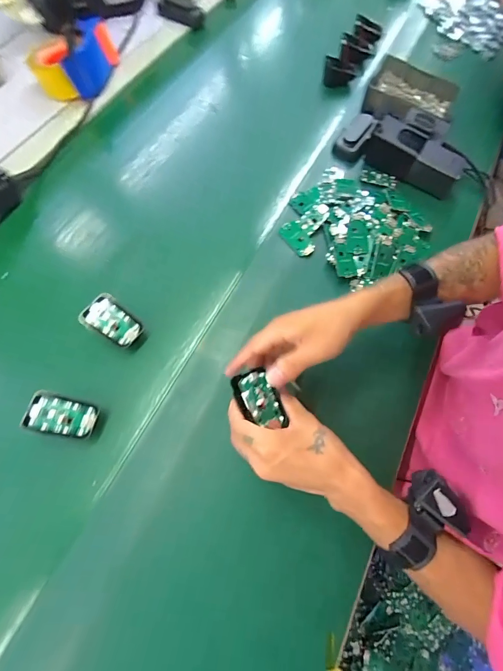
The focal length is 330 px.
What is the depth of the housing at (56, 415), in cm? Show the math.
Edges: (27, 407), (96, 427)
Real size: about 8.2 cm
Size in the image = sqrt((96 - 27)^2 + (427 - 407)^2) = 72 px
Depth = focal length * real size / size in the image = 330 * 8.2 / 72 = 37.6 cm
